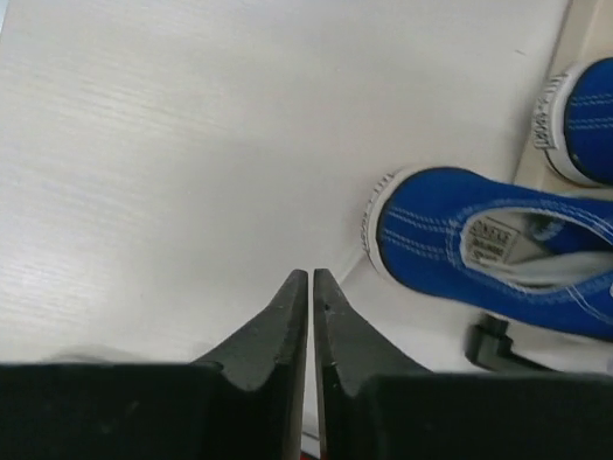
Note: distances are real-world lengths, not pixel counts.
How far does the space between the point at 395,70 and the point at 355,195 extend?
7.7cm

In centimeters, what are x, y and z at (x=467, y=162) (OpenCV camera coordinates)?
(10.0, -4.2, 28.1)

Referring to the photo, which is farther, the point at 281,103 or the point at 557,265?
the point at 281,103

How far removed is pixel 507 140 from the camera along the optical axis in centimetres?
28.3

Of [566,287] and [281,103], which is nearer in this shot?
[566,287]

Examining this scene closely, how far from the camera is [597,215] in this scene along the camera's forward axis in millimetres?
193

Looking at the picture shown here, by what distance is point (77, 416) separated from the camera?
0.032 metres

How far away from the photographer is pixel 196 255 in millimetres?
259

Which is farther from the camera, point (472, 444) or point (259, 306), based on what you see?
point (259, 306)

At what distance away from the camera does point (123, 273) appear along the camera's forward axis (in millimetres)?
253

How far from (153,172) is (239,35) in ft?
0.286

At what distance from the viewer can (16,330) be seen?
24.8cm

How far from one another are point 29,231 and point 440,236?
0.678 ft

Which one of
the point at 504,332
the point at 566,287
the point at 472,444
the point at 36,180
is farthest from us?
the point at 504,332

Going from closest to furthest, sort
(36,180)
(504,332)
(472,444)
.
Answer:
(472,444), (36,180), (504,332)

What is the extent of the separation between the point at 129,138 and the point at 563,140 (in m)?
0.228

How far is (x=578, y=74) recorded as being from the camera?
0.749 ft

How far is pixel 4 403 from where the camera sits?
0.107ft

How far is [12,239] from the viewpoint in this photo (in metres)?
0.240

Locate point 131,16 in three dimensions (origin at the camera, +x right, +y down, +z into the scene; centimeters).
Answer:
(-9.0, -11.0, 23.3)

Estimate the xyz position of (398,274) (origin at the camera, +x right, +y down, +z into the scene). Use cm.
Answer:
(4.4, 2.1, 21.9)

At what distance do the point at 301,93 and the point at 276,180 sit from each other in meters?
0.051

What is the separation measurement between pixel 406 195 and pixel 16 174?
19.6 centimetres
